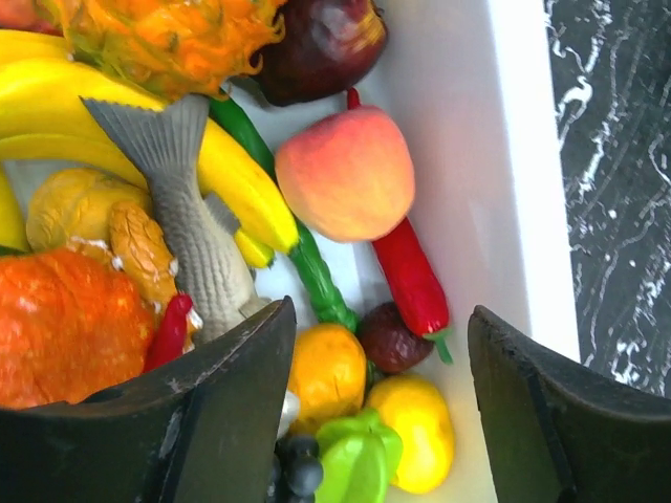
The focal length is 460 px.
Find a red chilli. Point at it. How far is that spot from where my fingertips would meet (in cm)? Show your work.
Where the fingertips would meet: pixel (379, 313), depth: about 14.9 cm
Red chilli: pixel (416, 288), depth: about 27.4 cm
Ahead = object depth - fingertip depth = 27.4 - 14.9 = 12.5 cm
Right of the fingertips: about 2.1 cm
Down from the fingertips: about 0.1 cm
Distance = sqrt(ahead^2 + right^2 + down^2) = sqrt(12.5^2 + 2.1^2 + 0.1^2) = 12.7 cm
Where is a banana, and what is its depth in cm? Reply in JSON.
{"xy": [24, 102], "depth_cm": 19.1}
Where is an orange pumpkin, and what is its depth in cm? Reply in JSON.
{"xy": [48, 313], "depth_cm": 16.2}
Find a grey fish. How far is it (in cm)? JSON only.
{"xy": [156, 136], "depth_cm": 21.9}
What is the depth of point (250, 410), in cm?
10.5
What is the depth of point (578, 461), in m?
0.063
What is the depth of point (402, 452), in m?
0.264
